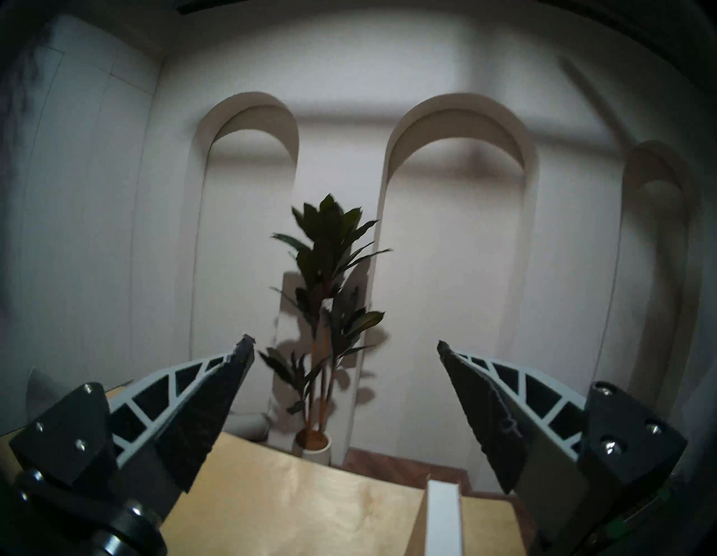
Looking through the camera, pixel [425, 369] is about 1.62 m away.
The estimated depth of pixel [488, 331] from the camera is 1.53 m.
In camera coordinates, pixel [267, 421] has a depth of 1.64 m.
Pixel [388, 319] lies at roughly 1.65 m from the camera.
